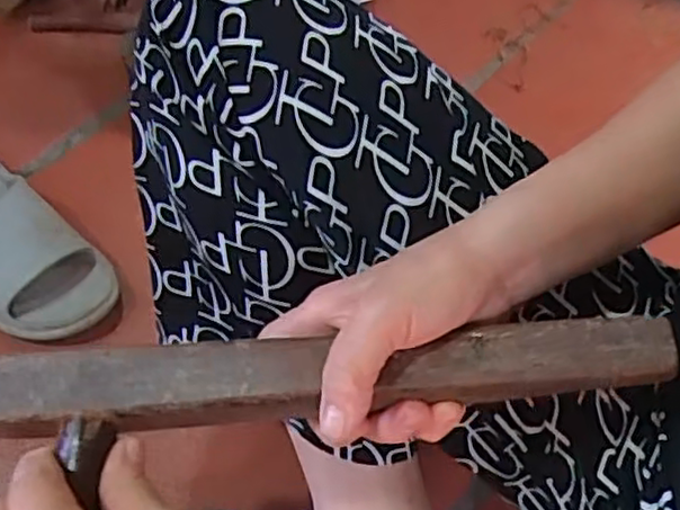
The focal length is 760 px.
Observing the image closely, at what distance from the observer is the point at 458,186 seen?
38.7 centimetres

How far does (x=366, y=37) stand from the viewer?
40.3cm

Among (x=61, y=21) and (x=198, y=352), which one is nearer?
(x=198, y=352)

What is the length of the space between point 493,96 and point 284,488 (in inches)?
18.57

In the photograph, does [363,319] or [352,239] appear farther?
[352,239]

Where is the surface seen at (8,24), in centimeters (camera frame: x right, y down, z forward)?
(-34.7, -24.1, 80.3)

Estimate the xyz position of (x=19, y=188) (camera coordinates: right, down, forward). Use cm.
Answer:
(-27.6, -5.7, 66.0)

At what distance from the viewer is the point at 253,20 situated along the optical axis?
1.262 ft

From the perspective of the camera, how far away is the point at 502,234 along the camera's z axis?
329 millimetres

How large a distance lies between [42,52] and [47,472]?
2.018 ft

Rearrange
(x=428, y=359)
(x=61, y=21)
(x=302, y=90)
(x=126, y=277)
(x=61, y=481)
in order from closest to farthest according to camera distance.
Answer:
1. (x=61, y=481)
2. (x=428, y=359)
3. (x=302, y=90)
4. (x=126, y=277)
5. (x=61, y=21)

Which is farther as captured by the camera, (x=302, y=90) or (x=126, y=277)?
(x=126, y=277)

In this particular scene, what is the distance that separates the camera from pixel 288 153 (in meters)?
0.378

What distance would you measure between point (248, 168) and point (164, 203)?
0.087 metres

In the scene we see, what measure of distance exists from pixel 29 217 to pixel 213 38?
1.073 feet

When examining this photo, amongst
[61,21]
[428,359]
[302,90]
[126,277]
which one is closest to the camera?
[428,359]

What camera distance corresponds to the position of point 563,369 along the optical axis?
1.029ft

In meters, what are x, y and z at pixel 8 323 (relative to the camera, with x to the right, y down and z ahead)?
(-0.275, 0.057, 0.632)

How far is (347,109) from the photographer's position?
377 mm

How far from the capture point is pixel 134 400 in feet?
1.092

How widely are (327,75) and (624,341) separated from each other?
0.619 ft

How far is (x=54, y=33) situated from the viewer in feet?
2.651
